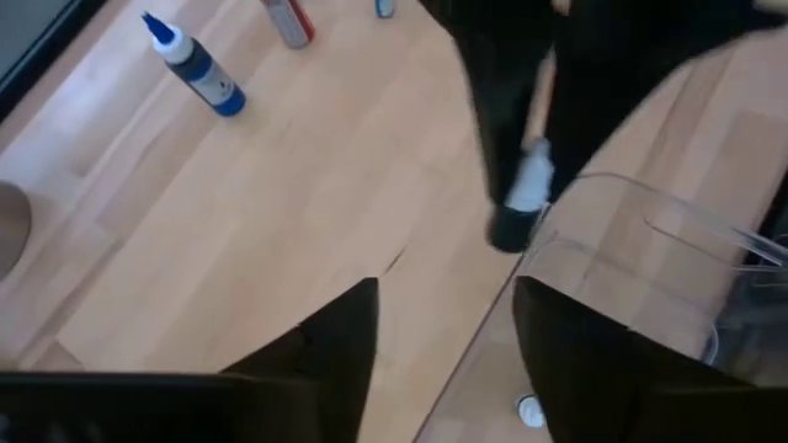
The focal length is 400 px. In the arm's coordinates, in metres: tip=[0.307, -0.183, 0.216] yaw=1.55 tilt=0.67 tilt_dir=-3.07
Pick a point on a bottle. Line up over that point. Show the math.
Bottle: at (192, 65)
Going straight down, the gripper lands at: (430, 334)
Gap right in the picture: about -0.199 m
Gap up in the picture: about 0.219 m
Picture right, in the arm's axes = (cos(yaw), sin(yaw)) = (cos(1.55), sin(1.55)) = (0.021, 1.000)
Picture up, in the arm's axes = (-sin(yaw), cos(yaw)) = (-1.000, 0.021)
Move = gap right * picture right + gap up * picture up = -0.199 * (0.021, 1.000) + 0.219 * (-1.000, 0.021) = (-0.223, -0.194) m
New position = tip + move = (0.307, -0.183) + (-0.223, -0.194) = (0.084, -0.377) m
Length of the move = sqrt((-0.223)^2 + (-0.194)^2) = 0.296 m
Lined up to begin with (within 0.02 m)? 0.296 >= 0.02, so no
